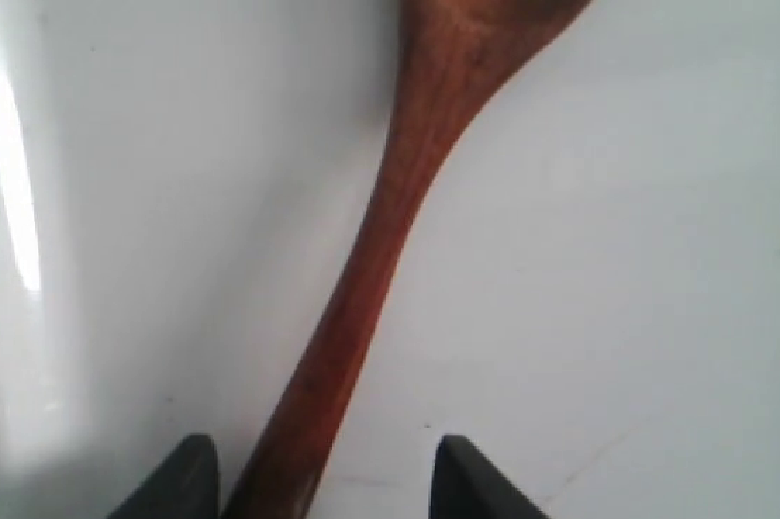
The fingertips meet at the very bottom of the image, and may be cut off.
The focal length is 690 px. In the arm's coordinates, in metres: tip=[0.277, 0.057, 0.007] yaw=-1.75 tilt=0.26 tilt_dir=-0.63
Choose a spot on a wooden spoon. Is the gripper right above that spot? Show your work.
Wooden spoon: at (351, 339)
Where the gripper would land: (318, 456)
Gap right in the picture: about 0.002 m
Gap up in the picture: about 0.027 m
Picture right, in the arm's axes = (cos(yaw), sin(yaw)) = (cos(-1.75), sin(-1.75)) = (-0.178, -0.984)
Picture up, in the arm's axes = (-sin(yaw), cos(yaw)) = (0.984, -0.178)
Move = gap right * picture right + gap up * picture up = 0.002 * (-0.178, -0.984) + 0.027 * (0.984, -0.178) = (0.026, -0.007) m
Target = tip + move = (0.277, 0.057) + (0.026, -0.007) = (0.303, 0.050) m
Distance to move = sqrt(0.026^2 + (-0.007)^2) = 0.027 m
Lined up (within 0.02 m)? 0.027 >= 0.02, so no
